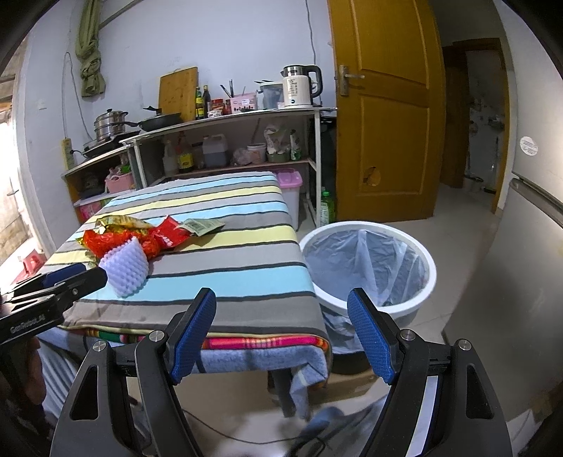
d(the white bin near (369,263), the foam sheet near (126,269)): 44.3 centimeters
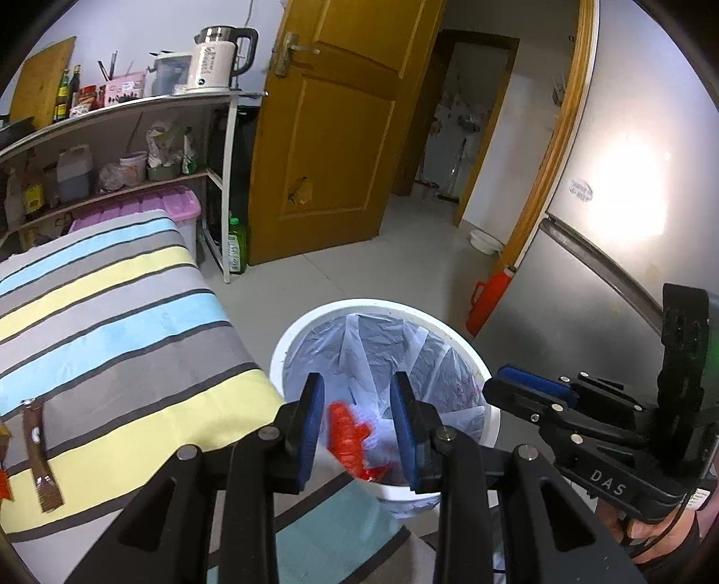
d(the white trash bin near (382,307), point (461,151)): 362.4 centimeters
